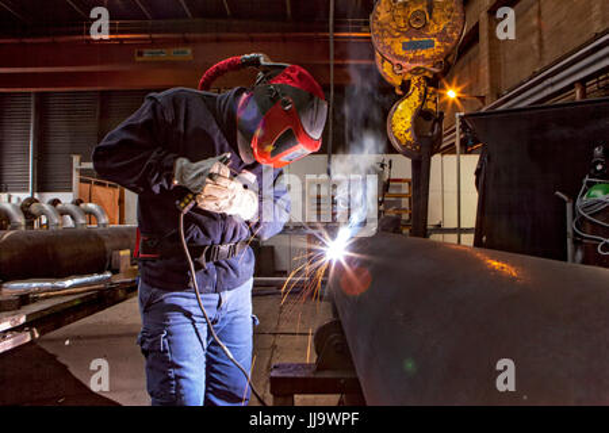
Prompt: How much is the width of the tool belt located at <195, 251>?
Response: 5.1 centimetres.

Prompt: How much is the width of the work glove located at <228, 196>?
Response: 11.8 centimetres.

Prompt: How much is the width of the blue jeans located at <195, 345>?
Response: 37.1 centimetres.

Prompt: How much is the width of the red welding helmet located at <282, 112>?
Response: 29.1 centimetres.

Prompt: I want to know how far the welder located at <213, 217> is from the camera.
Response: 129.4 centimetres.

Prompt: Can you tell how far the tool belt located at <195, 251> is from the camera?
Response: 126.8 centimetres.

